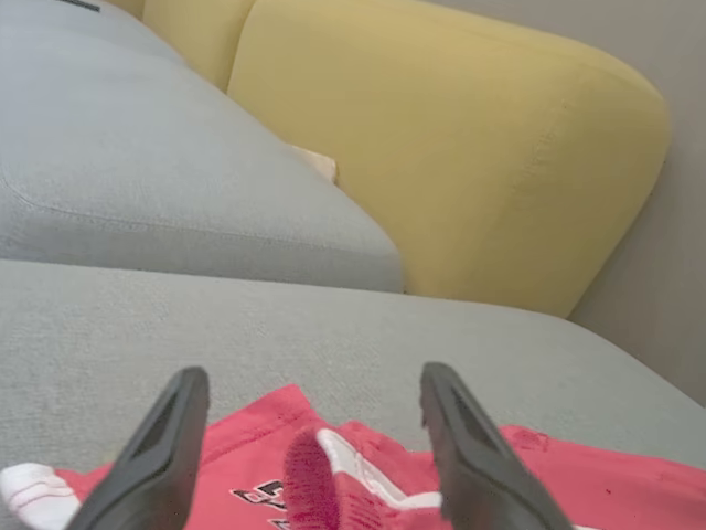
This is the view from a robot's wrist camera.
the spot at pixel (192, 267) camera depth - 60.3 centimeters.
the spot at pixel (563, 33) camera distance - 110.2 centimeters.
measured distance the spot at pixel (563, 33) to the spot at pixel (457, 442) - 118.1 centimeters.
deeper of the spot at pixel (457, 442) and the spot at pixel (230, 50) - The spot at pixel (230, 50).
